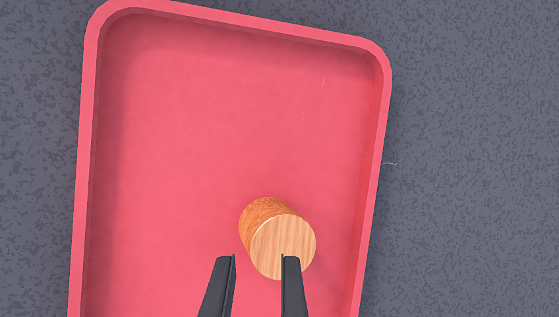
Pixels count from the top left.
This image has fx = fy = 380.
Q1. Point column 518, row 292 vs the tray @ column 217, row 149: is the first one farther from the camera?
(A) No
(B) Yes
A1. B

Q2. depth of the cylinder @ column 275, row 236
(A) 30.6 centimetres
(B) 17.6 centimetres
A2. B

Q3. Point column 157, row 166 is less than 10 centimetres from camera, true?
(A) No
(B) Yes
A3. A

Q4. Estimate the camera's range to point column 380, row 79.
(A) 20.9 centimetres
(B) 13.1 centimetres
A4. A

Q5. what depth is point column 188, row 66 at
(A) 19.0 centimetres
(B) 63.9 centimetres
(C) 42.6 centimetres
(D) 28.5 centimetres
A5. A

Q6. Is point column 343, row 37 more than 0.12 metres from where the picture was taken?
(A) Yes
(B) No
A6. A

